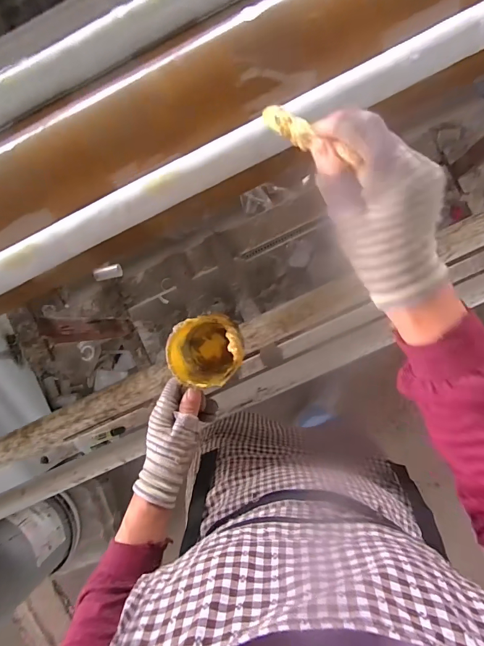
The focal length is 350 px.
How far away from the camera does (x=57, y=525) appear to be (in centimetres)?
107.5

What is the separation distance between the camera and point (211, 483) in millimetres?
513

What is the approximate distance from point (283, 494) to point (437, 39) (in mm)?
511

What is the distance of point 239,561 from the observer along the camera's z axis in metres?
0.249

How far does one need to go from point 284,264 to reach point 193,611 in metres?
1.107

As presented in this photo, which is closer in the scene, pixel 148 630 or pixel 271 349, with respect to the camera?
pixel 148 630

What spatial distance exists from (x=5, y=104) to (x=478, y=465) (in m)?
0.596

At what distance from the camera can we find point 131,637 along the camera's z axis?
212mm

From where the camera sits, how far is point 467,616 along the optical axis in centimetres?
19.7

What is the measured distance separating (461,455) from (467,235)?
34.9cm

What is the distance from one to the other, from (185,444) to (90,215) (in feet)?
0.878

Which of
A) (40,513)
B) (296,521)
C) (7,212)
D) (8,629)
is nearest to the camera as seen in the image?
(296,521)

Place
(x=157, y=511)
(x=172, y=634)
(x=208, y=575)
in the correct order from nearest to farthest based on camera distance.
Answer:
(x=172, y=634) → (x=208, y=575) → (x=157, y=511)

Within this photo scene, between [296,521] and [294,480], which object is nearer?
[296,521]

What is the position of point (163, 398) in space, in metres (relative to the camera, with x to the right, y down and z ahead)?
(-0.090, 0.088, 0.409)

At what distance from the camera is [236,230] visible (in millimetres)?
1149

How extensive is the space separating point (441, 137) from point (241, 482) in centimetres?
116.6

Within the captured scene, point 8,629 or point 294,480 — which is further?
point 8,629

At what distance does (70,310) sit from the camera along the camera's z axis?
4.004 feet

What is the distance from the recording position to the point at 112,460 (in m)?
0.714

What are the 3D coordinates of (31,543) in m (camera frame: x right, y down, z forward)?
(-0.575, 0.602, 0.966)

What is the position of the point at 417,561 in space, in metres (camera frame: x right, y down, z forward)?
(0.114, 0.155, 0.229)

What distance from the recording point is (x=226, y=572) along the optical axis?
239mm
